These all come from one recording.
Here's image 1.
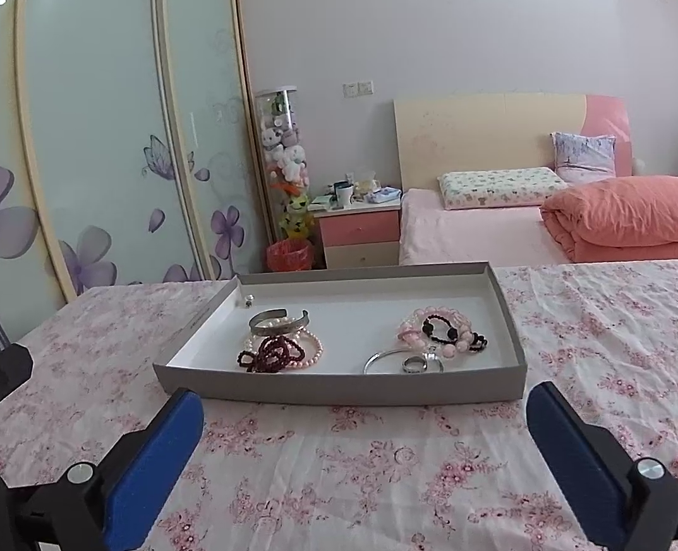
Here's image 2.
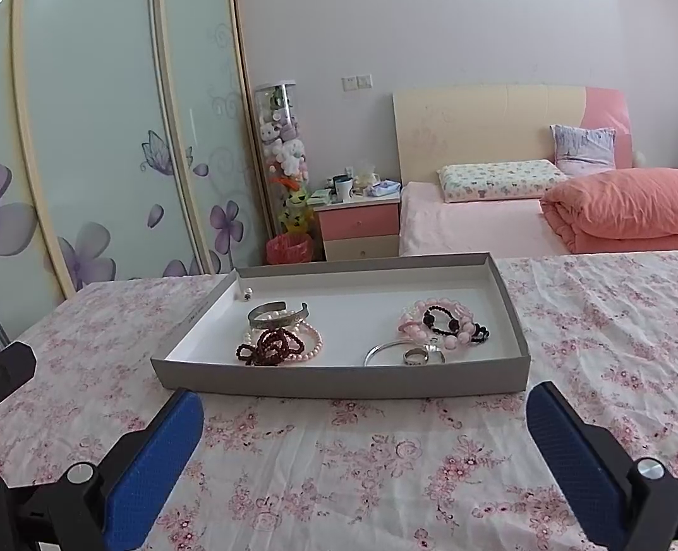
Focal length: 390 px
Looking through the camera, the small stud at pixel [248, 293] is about 49 cm away.
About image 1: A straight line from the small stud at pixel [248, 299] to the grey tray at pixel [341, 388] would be 25 cm long.
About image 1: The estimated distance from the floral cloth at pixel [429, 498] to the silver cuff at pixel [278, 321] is 27 cm.
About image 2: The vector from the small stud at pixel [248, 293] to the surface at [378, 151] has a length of 196 cm.
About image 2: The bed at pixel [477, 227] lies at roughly 147 cm from the camera.
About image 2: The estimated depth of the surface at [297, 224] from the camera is 230 cm.
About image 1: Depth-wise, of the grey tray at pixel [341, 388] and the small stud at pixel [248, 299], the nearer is the grey tray.
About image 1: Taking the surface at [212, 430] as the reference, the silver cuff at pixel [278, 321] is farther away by 14 cm.
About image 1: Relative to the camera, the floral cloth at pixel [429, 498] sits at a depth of 21 cm.
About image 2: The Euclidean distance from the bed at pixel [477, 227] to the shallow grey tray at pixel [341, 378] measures 133 cm.
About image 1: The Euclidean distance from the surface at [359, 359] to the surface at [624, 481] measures 31 cm.
